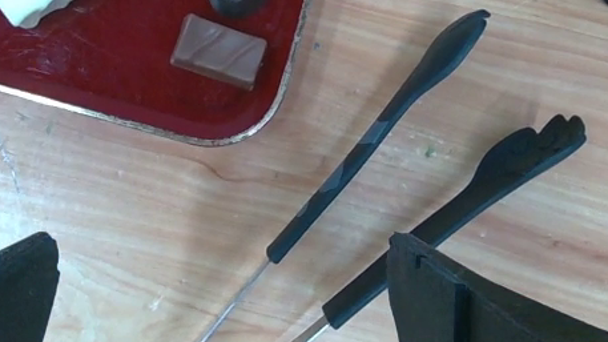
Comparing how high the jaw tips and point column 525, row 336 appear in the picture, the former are higher.
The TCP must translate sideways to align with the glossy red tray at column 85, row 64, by 2.3 inches left.
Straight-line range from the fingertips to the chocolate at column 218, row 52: 3.9 inches.
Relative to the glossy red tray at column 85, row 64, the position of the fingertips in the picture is lower.
